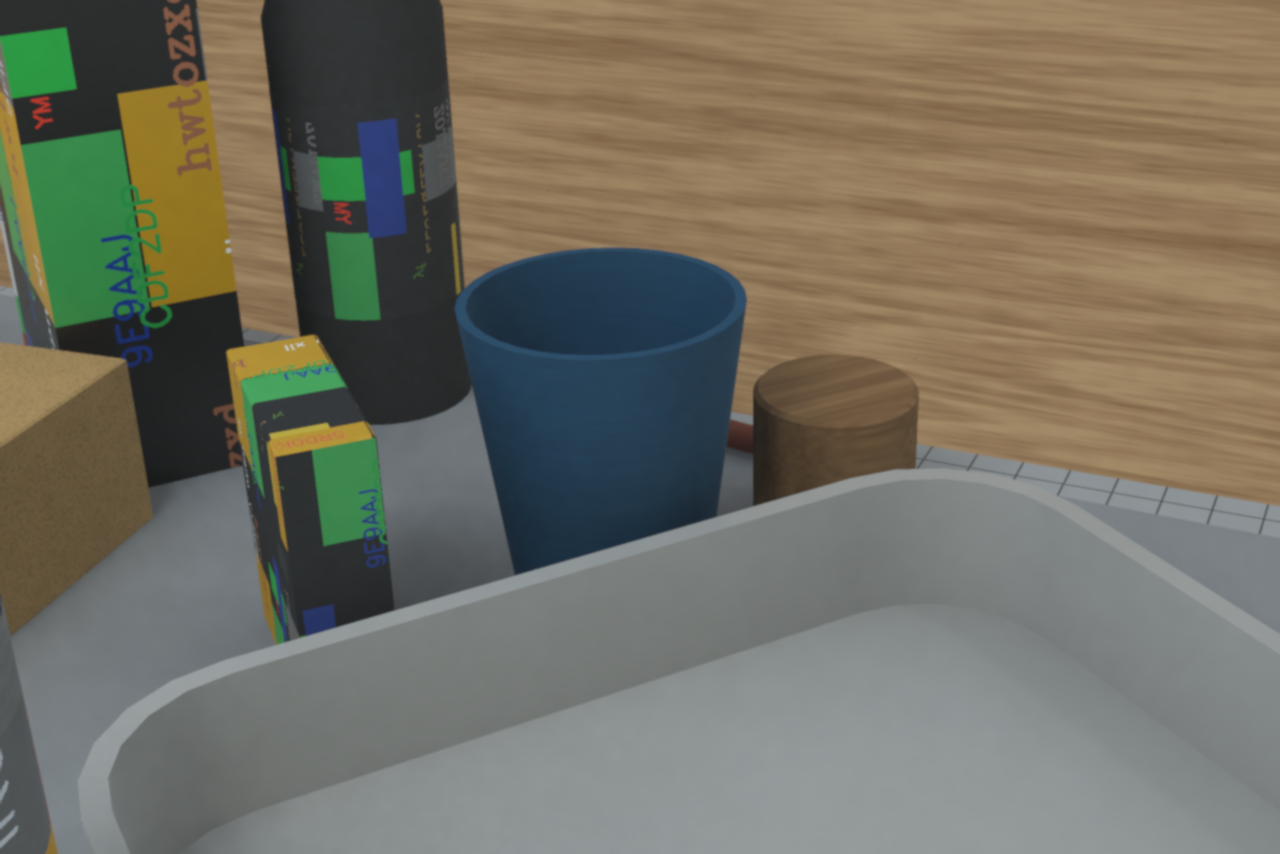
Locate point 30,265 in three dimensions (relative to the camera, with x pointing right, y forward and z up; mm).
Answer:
(-197, 582, 52)

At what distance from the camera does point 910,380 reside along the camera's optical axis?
536 mm

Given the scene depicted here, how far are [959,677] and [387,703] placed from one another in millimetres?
151

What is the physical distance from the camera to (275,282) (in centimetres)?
116.4

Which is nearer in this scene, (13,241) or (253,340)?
(13,241)

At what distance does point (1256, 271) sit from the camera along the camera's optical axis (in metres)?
0.893

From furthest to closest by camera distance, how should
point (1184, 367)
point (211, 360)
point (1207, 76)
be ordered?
point (1184, 367) → point (1207, 76) → point (211, 360)

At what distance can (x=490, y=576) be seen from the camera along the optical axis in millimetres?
537

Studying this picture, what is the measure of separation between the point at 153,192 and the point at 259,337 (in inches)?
6.08

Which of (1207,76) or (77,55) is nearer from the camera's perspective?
(77,55)

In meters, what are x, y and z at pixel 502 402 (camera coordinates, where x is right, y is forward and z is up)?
(-0.036, 0.475, 0.006)

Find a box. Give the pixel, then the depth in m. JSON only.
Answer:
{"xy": [309, 489], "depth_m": 0.433}

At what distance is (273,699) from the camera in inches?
16.79

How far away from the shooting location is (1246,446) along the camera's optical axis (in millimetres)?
933

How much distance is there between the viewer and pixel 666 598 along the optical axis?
0.472m

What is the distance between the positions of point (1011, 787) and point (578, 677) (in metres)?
0.113

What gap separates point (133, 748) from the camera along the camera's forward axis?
399mm

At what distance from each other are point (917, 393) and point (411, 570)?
16.0 cm
